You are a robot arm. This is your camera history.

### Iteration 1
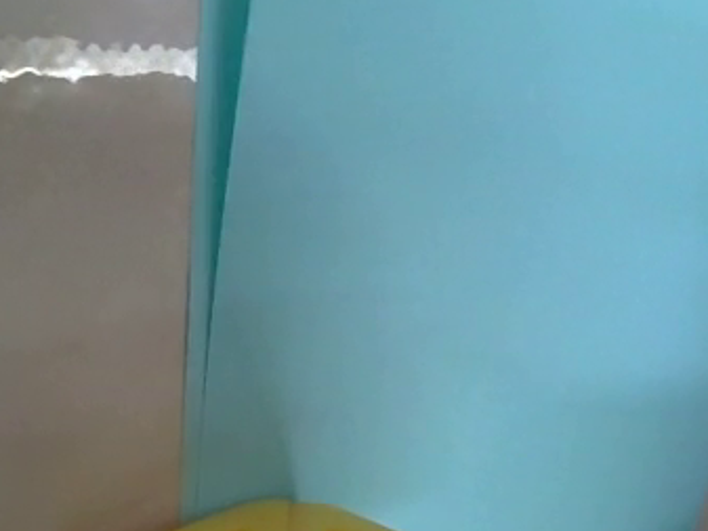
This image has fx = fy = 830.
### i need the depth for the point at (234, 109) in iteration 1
roughly 0.067 metres


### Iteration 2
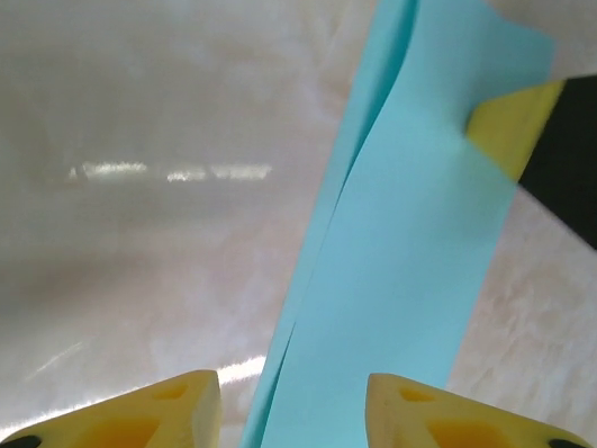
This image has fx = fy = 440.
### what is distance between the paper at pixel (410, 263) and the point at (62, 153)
roughly 0.127 metres


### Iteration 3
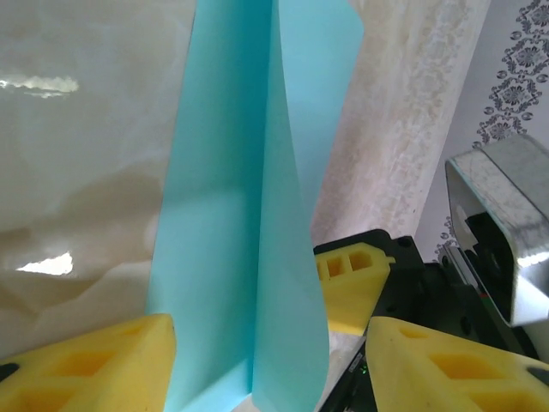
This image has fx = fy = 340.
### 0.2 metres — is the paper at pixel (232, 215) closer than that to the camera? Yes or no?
yes

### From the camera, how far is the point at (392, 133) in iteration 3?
roughly 0.258 metres


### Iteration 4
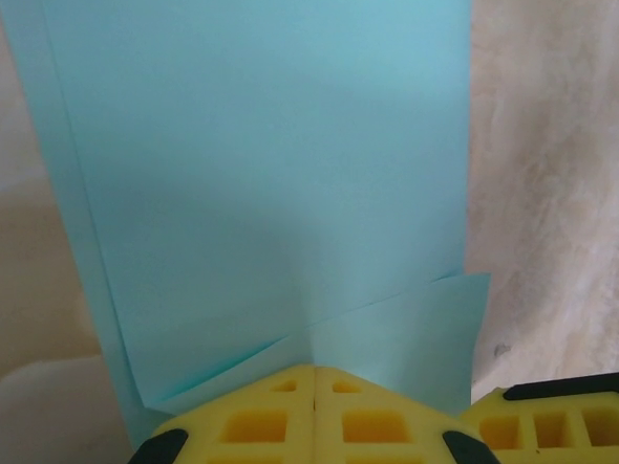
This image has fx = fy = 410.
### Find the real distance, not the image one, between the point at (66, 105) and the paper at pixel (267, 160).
roughly 0.033 metres

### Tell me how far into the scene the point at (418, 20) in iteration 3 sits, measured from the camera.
roughly 0.224 metres

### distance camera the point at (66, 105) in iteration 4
roughly 0.055 metres

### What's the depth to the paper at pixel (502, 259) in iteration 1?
roughly 0.094 metres

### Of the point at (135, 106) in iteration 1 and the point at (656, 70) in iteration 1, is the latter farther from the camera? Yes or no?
yes

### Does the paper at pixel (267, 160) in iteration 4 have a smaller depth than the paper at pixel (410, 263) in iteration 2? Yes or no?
yes

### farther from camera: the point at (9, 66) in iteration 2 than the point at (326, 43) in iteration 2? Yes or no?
no

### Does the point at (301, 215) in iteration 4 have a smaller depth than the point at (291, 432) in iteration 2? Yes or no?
yes

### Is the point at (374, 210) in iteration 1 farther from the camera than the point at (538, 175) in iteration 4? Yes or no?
no

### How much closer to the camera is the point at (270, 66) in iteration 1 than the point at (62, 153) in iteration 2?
0.035 metres

